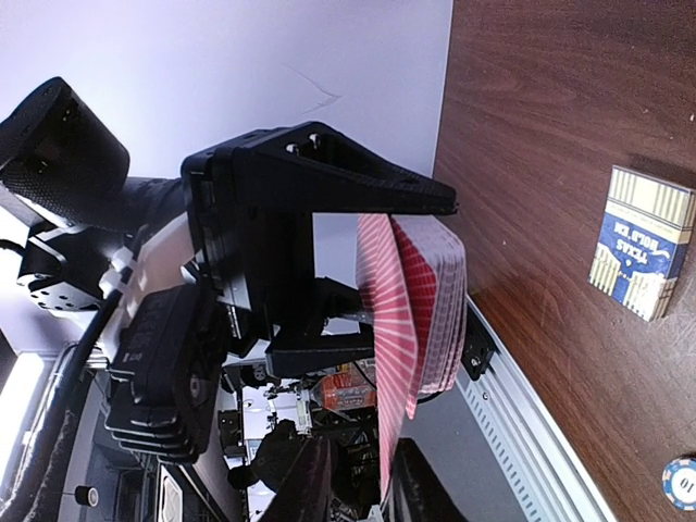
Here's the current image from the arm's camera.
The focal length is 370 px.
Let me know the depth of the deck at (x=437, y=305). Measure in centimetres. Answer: 10.5 centimetres
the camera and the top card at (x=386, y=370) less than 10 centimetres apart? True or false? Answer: False
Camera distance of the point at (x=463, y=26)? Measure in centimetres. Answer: 39.7 centimetres
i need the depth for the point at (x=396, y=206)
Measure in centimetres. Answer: 12.8 centimetres
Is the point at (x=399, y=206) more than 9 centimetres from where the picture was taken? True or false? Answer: True
